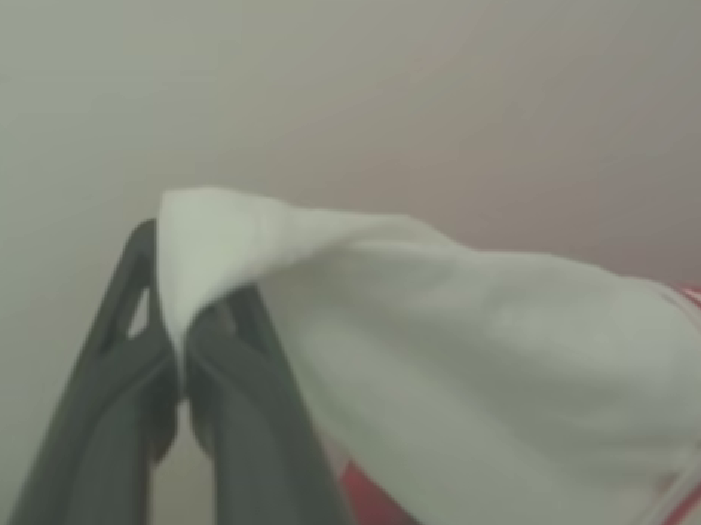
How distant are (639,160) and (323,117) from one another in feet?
0.492

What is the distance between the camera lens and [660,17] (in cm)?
32.2

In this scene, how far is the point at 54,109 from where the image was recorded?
29.1 cm

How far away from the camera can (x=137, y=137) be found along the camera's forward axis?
306 mm

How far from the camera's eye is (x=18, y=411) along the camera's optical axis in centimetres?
37.7

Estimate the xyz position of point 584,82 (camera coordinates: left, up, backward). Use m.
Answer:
(-0.100, 0.079, -0.331)

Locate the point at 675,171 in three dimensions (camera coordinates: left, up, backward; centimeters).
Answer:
(-14.9, 4.4, -36.6)

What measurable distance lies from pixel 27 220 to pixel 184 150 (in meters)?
0.082

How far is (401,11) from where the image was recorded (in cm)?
29.8

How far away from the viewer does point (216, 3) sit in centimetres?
28.1

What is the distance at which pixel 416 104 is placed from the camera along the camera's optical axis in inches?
12.68

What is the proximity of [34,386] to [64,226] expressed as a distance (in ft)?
0.334

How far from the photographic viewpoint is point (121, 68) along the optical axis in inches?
11.32

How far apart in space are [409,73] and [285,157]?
65 mm

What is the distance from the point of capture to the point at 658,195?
1.216 feet

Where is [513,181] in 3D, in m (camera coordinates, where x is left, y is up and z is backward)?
(-0.073, 0.038, -0.352)
